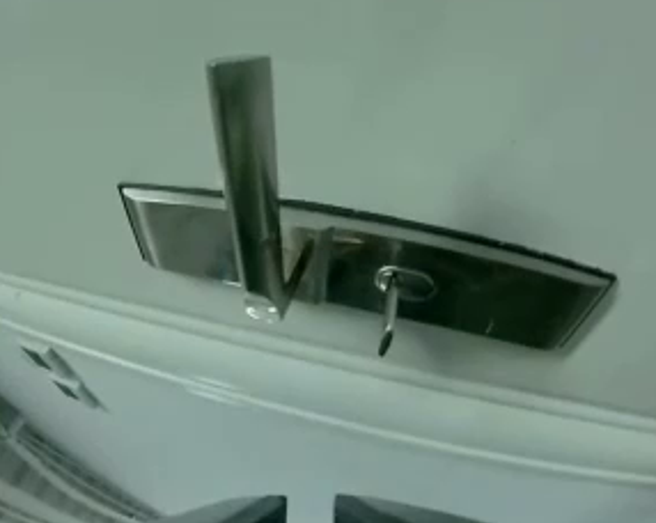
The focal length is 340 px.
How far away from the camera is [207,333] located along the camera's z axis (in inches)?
12.13

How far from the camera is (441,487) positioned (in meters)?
0.408

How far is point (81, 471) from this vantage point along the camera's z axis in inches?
55.75

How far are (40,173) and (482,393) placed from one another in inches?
16.26

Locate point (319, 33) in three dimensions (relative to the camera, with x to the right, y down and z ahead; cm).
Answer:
(-0.3, -10.3, 14.8)

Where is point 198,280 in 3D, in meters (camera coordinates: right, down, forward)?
(-0.103, 0.014, 0.267)

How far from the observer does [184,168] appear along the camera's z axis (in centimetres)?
20.5

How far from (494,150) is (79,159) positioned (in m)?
0.261

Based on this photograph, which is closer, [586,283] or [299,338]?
[586,283]

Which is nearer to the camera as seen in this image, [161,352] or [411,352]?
[411,352]

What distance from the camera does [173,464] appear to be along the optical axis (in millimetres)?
677

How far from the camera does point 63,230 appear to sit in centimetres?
26.5

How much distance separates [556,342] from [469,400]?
0.102m

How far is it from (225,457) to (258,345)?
37.3 cm

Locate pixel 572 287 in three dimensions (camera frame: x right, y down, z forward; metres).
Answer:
(0.147, 0.011, 0.186)

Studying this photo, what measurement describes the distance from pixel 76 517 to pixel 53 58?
219.9 centimetres

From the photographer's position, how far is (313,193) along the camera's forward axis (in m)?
0.200

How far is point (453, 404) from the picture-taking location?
11.26 inches

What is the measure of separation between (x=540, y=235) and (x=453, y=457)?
289 millimetres

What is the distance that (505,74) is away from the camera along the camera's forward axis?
0.141m

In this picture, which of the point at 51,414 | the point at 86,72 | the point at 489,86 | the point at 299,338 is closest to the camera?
the point at 489,86

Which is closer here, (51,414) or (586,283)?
(586,283)

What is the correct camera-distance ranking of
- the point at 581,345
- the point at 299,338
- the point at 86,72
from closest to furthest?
the point at 86,72
the point at 581,345
the point at 299,338
